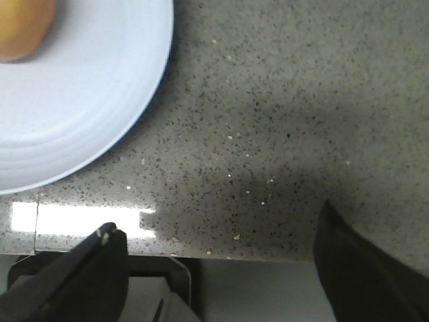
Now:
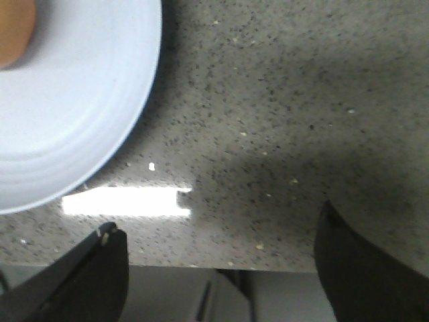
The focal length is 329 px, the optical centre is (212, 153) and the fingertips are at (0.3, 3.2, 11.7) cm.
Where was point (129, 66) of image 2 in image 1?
[133, 70]
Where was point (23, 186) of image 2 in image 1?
[14, 171]
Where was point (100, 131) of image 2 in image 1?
[98, 125]
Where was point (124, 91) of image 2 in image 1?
[126, 91]
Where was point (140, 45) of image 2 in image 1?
[147, 53]
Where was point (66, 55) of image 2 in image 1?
[74, 55]
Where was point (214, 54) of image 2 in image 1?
[210, 67]
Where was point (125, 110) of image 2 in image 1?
[127, 107]
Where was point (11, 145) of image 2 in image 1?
[7, 133]
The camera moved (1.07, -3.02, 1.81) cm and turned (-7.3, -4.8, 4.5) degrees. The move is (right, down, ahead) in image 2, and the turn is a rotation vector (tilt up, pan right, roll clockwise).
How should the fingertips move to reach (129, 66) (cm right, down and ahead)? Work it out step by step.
In image 1: (133, 70)
Lens distortion: small
Corrected for the turn = (133, 70) rotated by (7.3, 4.8, -4.5) degrees = (151, 31)
Shift in y = 31 - 66 = -35 px
Pixels from centre = 31 - 153 = -122 px
Depth = (focal length * move down - pixels from centre * move ahead) / shift = (329 * (-3.02) - (-122) * 1.81) / (-35) = (-993.58 - (-220.82)) / (-35) = -772.76 / (-35) = 22.1 cm
Right of the camera = (x - centre x) * depth / focal length = (129 - 212) * 22.1 / 329 = -5.6 cm
Down from the camera = (y - centre y) * depth / focal length = (66 - 153) * 22.1 / 329 = -5.8 cm
From the fingertips = (right, down, depth) - fingertips = (-5.6, -5.8, 22.1) - (0.3, 3.2, 11.7) = (-5.9, -9.0, 10.4) cm
Between the fingers? no
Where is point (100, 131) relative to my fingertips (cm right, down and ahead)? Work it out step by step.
In image 1: (98, 125)
Lens distortion: small
Corrected for the turn = (98, 125) rotated by (7.3, 4.8, -4.5) degrees = (123, 91)
Shift in y = 91 - 131 = -40 px
Pixels from centre = 91 - 153 = -62 px
Depth = (focal length * move down - pixels from centre * move ahead) / shift = (329 * (-3.02) - (-62) * 1.81) / (-40) = (-993.58 - (-112.22)) / (-40) = -881.36 / (-40) = 22.0 cm
Right of the camera = (x - centre x) * depth / focal length = (100 - 212) * 22.0 / 329 = -7.5 cm
Down from the camera = (y - centre y) * depth / focal length = (131 - 153) * 22.0 / 329 = -1.5 cm
From the fingertips = (right, down, depth) - fingertips = (-7.5, -1.5, 22.0) - (0.3, 3.2, 11.7) = (-7.8, -4.7, 10.3) cm
Between the fingers? no
